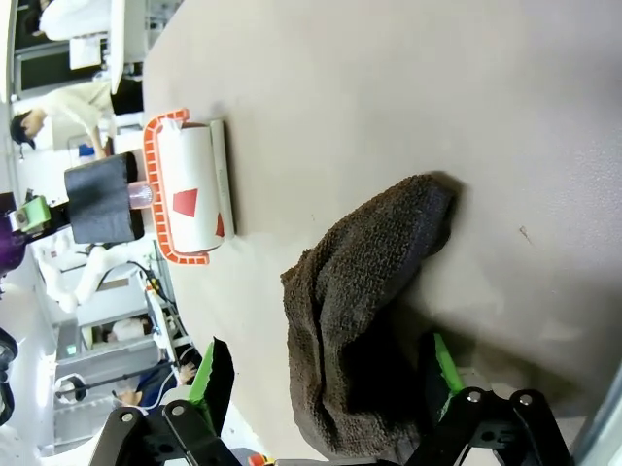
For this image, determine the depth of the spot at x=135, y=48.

118.5 cm

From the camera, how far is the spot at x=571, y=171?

8.5 cm

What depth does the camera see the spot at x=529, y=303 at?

10.6 cm

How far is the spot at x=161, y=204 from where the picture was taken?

29.8 cm

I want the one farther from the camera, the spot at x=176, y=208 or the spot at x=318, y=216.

the spot at x=176, y=208

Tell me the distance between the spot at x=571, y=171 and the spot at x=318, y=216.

14.3 cm

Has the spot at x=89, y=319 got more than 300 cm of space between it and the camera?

yes

